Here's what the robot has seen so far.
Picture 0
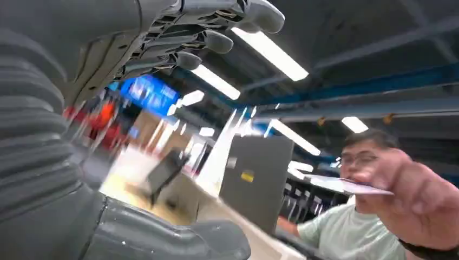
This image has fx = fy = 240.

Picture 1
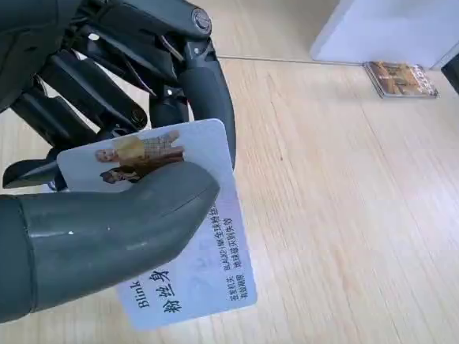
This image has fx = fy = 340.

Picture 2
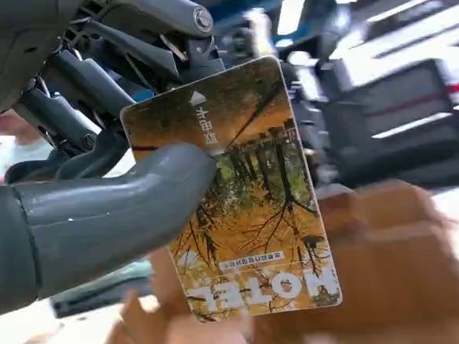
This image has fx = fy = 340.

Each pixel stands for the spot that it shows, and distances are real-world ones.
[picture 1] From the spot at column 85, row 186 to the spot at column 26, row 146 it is 0.169 m.
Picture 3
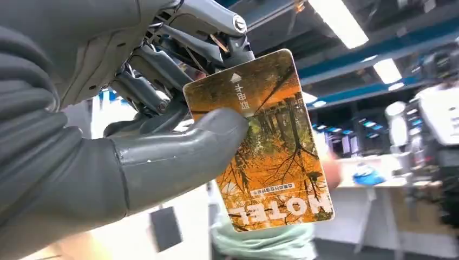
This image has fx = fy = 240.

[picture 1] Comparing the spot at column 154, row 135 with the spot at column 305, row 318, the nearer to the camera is the spot at column 154, row 135.
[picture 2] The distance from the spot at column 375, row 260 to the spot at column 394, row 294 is 0.026 m.
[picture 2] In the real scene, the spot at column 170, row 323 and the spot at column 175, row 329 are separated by 0.010 m, point to point.
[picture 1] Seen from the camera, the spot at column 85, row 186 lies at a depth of 0.128 m.
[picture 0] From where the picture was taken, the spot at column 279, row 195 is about 0.629 m away.
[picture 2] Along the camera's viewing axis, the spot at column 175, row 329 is 0.275 m out.
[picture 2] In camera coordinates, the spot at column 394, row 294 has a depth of 0.239 m.
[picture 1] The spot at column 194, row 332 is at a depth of 0.227 m.
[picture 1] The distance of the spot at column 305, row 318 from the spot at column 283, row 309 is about 0.017 m.
